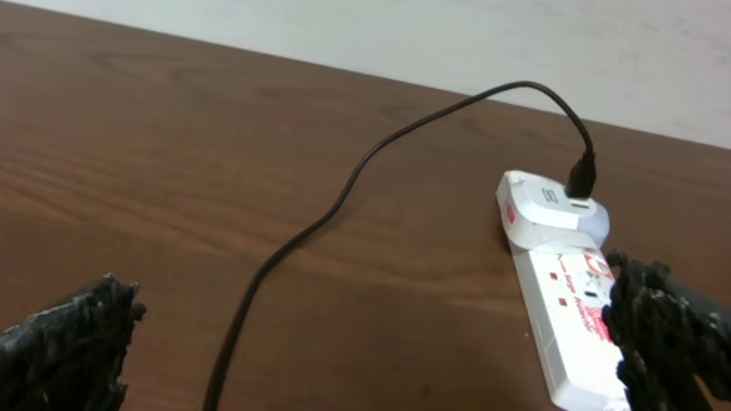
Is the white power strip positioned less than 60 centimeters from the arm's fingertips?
yes
